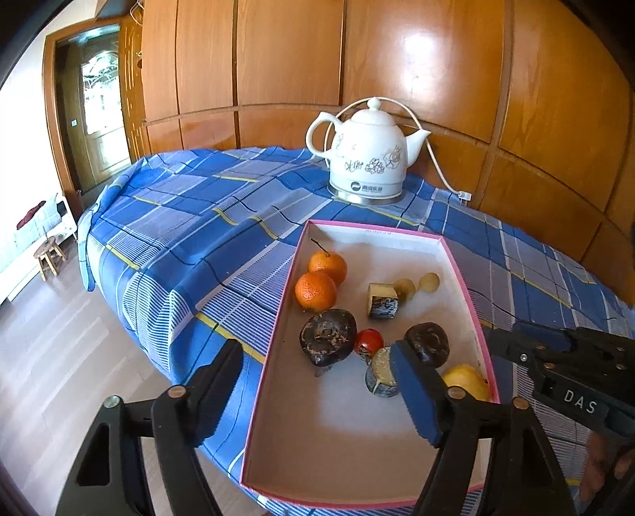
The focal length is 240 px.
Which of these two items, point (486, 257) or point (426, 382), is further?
point (486, 257)

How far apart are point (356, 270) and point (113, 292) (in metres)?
0.368

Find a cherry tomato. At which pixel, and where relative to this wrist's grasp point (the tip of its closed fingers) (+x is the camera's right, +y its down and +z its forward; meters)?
(369, 340), offset (0.044, 0.016, 0.059)

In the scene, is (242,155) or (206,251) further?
(242,155)

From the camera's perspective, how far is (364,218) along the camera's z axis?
382 millimetres

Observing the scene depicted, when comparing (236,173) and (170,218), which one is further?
(236,173)

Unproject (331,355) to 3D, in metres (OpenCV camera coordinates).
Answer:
(0.012, 0.060, 0.179)

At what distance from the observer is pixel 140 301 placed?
9.80 inches

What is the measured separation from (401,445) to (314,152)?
47.5 cm

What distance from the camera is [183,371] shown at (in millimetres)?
197

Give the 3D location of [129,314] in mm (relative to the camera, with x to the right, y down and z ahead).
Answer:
(-260, 52, 264)

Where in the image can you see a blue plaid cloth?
(191, 222)

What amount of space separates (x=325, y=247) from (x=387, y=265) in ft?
0.272

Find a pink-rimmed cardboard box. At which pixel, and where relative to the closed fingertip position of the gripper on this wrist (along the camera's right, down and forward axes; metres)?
(436,301), offset (0.137, -0.007, 0.121)

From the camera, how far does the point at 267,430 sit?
0.149 metres

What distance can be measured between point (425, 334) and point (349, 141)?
1.108ft

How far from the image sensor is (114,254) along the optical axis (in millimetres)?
311

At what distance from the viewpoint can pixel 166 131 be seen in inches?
33.71

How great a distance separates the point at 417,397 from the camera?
77mm

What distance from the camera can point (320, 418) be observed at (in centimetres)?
16.2

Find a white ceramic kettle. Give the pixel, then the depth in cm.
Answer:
[369, 155], 36.6 cm
